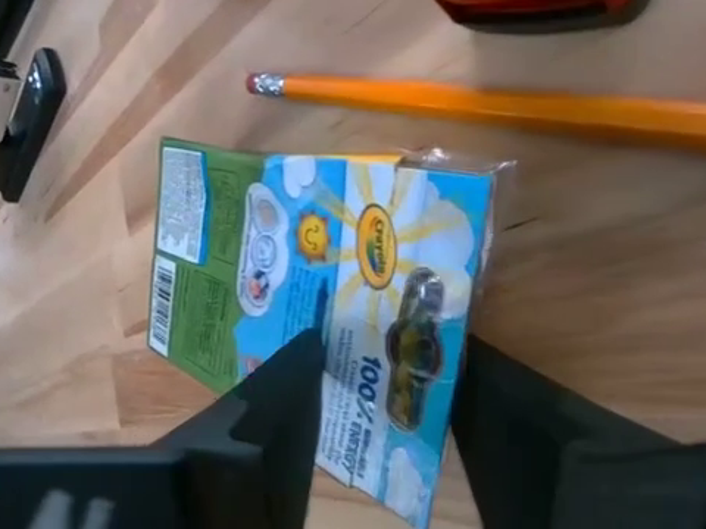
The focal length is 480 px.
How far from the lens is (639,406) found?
0.095m

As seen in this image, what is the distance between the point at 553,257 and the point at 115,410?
23.9cm

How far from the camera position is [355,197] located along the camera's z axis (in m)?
0.098

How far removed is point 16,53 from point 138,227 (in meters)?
0.212

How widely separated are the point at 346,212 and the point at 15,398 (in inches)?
15.65

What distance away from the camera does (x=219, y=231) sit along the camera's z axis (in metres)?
0.135

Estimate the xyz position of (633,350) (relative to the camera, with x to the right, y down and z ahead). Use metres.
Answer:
(0.056, 0.017, 0.095)

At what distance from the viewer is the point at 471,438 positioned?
89mm

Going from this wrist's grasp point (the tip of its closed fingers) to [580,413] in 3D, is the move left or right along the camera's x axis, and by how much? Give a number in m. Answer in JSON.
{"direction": "right", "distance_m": 0.024}

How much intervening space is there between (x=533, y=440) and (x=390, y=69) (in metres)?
0.101

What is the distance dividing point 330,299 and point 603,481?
63 millimetres

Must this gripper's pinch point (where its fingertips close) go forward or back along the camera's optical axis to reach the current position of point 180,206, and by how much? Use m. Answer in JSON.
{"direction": "forward", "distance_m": 0.040}

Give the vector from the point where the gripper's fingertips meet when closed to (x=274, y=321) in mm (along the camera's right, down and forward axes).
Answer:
(-28, -5, 9)

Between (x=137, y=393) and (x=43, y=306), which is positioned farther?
(x=43, y=306)

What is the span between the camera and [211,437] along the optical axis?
0.192ft

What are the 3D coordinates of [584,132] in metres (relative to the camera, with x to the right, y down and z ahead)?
(0.048, -0.027, 0.099)

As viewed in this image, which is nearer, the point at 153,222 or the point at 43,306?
the point at 153,222

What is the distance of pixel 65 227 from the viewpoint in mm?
286

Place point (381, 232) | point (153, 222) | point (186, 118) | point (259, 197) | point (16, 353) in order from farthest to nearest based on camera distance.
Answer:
point (16, 353)
point (153, 222)
point (186, 118)
point (259, 197)
point (381, 232)

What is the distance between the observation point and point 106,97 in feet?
0.790

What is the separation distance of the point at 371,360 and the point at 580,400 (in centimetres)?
3.9

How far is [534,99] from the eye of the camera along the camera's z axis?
0.104 m

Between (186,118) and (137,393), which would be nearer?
(186,118)

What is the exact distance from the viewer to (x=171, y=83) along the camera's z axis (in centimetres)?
20.1

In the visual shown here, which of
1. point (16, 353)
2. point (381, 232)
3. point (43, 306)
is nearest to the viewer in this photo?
point (381, 232)

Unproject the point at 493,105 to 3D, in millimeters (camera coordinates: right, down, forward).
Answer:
(32, -36, 109)

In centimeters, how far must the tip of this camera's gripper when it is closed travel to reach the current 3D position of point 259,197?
4.9
